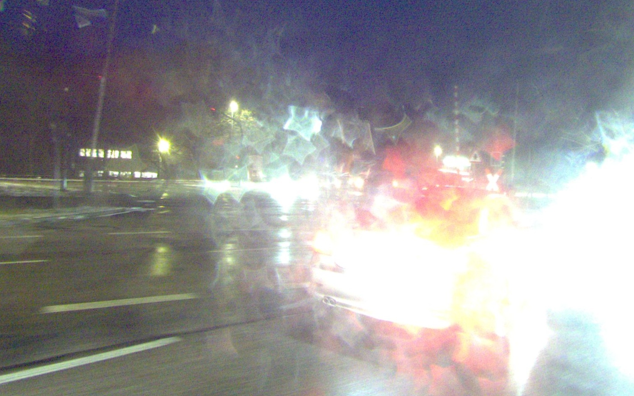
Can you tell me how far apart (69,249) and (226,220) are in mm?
6176

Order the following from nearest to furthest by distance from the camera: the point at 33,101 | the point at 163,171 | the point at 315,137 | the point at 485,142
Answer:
the point at 485,142
the point at 33,101
the point at 163,171
the point at 315,137

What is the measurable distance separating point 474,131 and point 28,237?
17433mm

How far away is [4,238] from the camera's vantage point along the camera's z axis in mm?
9465

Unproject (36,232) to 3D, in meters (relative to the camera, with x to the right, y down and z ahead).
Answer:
(-6.54, 0.77, 10.11)

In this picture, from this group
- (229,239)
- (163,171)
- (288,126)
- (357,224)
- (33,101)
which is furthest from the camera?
(288,126)

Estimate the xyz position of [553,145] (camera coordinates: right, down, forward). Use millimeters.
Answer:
(27529, -5862, 52519)

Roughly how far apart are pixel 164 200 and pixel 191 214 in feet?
21.5

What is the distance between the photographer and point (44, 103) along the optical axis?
160 feet

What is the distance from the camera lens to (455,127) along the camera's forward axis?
68.7ft

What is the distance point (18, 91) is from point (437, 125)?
39.1 metres

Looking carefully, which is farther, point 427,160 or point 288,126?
point 288,126

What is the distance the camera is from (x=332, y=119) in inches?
2476

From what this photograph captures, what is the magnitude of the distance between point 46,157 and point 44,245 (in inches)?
1640

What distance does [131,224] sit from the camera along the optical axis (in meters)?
12.2

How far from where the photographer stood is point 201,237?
1032 centimetres

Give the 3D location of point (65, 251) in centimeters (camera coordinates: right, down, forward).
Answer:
(-476, 97, 825)

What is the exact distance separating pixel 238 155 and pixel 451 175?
25692 millimetres

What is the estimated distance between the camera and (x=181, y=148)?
5434cm

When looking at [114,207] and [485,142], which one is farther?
[485,142]

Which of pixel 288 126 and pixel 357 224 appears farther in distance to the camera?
pixel 288 126

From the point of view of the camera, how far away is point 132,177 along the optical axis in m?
43.1

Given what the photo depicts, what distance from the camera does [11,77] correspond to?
124ft
